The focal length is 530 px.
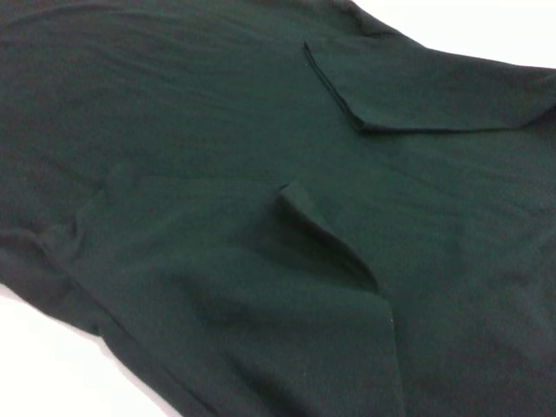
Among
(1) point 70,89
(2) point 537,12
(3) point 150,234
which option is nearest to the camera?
(3) point 150,234

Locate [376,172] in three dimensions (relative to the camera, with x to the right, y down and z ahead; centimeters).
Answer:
(7.7, -2.9, 39.3)

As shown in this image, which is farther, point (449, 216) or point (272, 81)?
point (272, 81)

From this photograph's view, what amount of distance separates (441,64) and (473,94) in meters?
0.050

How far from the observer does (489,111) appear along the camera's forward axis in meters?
0.459

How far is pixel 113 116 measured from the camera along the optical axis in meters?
0.410

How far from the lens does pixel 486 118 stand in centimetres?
45.2

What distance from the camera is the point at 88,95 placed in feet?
1.387

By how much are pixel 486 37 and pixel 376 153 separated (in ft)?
0.824

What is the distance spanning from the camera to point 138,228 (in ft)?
1.096

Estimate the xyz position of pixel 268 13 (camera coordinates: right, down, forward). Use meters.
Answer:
(-0.004, -0.215, 0.580)

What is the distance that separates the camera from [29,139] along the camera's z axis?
0.390 meters

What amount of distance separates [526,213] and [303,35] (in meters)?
0.292

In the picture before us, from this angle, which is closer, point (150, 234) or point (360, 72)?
point (150, 234)

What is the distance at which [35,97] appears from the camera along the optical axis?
416 mm

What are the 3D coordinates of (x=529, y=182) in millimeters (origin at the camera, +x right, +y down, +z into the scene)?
(188, -21, 390)

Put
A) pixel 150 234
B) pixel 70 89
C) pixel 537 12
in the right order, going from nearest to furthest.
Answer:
1. pixel 150 234
2. pixel 70 89
3. pixel 537 12

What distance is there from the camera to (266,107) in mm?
450

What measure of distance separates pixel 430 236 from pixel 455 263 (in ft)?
0.088

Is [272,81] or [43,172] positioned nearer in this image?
[43,172]

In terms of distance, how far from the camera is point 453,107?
1.516ft

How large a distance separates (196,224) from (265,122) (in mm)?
132

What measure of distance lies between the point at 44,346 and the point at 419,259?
0.700ft
